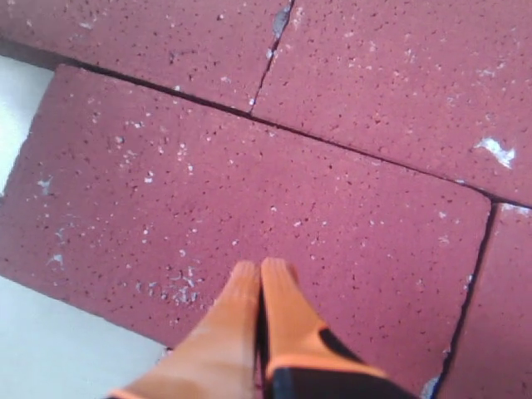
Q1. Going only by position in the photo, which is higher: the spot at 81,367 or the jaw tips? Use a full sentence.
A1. In the photo, the jaw tips appear higher than the spot at 81,367.

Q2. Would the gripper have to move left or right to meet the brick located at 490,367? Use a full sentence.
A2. To grasp the brick located at 490,367, the jaws have to slide right.

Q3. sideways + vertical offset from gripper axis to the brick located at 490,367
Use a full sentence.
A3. The alignment correction needed for the brick located at 490,367 in the end effector's frame is 3.9in right and 2.6in down.

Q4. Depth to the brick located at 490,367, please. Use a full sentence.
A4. The camera sees the brick located at 490,367 at a depth of 7.0in.

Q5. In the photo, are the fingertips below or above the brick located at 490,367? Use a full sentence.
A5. In the photo, the fingertips are above the brick located at 490,367.

